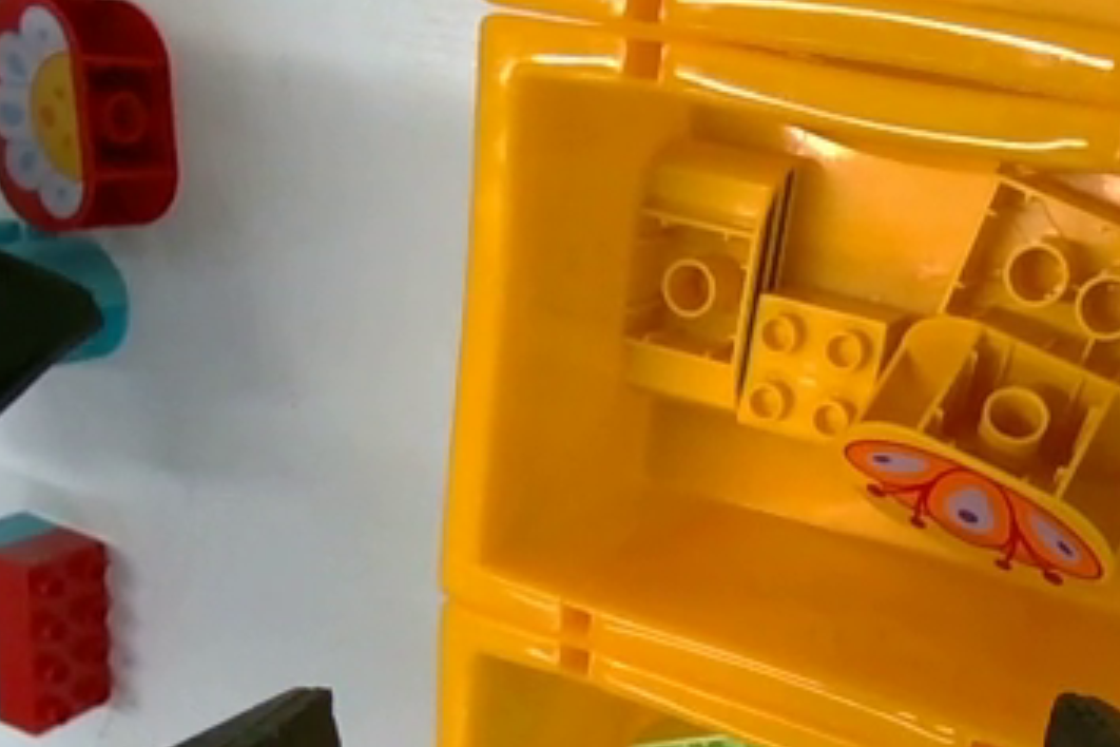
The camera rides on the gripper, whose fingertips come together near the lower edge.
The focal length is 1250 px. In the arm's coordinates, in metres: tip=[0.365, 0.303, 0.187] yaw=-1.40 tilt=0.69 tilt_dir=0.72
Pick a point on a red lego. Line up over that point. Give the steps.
Red lego: at (71, 64)
Where the gripper would land: (950, 498)
Gap right in the image ≈ -0.240 m
Gap up in the image ≈ 0.094 m
Image right, in the arm's axes = (cos(yaw), sin(yaw)) = (cos(-1.40), sin(-1.40)) = (0.170, -0.985)
Image up, in the arm's axes = (-sin(yaw), cos(yaw)) = (0.985, 0.170)
Move = gap right × image right + gap up × image up = -0.240 × (0.170, -0.985) + 0.094 × (0.985, 0.170) = (0.052, 0.252) m
New position = tip + move = (0.365, 0.303) + (0.052, 0.252) = (0.417, 0.555) m
Length of the move = √(0.052² + 0.252²) = 0.257 m
Already lined up (within 0.02 m)? 0.257 ≥ 0.02, so no
